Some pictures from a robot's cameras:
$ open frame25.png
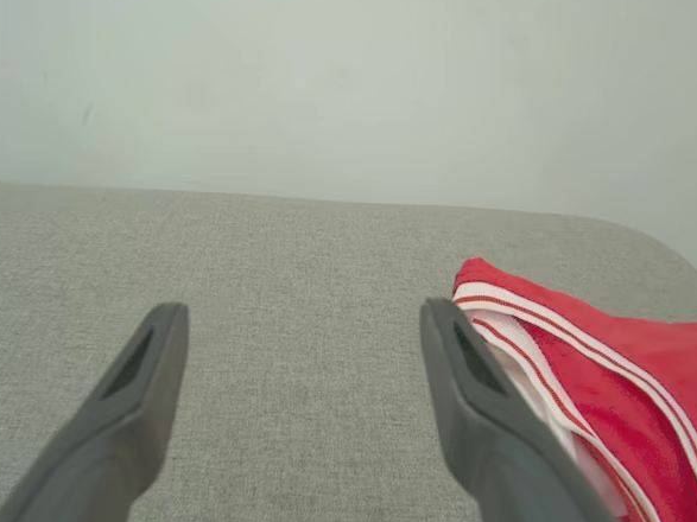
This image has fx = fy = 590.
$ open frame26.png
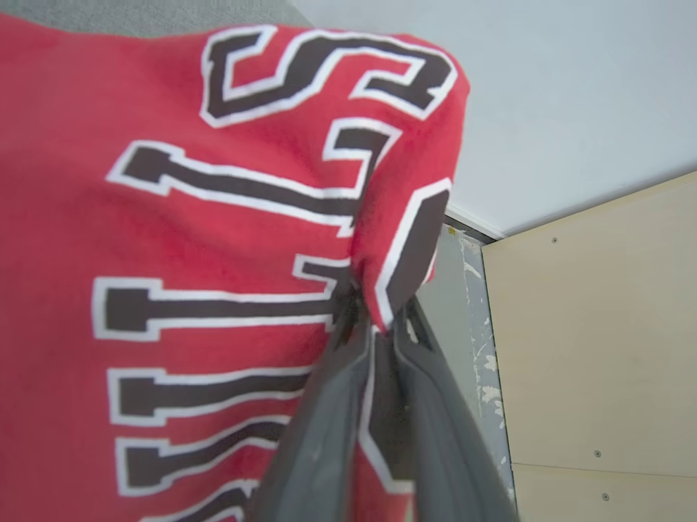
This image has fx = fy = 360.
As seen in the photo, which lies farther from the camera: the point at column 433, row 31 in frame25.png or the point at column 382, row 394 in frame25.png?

The point at column 433, row 31 in frame25.png

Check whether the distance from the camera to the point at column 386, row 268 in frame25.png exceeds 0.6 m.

No

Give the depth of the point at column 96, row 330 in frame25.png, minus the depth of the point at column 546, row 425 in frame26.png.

-0.257 m

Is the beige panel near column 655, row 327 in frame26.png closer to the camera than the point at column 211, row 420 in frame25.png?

No

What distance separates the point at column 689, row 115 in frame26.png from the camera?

Around 0.521 m

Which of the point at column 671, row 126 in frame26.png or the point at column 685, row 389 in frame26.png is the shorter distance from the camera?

The point at column 685, row 389 in frame26.png

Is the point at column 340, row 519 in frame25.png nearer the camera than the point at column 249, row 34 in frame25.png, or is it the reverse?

The point at column 340, row 519 in frame25.png

